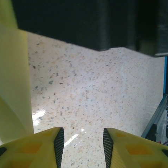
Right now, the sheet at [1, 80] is 2.6 inches from the gripper tips.
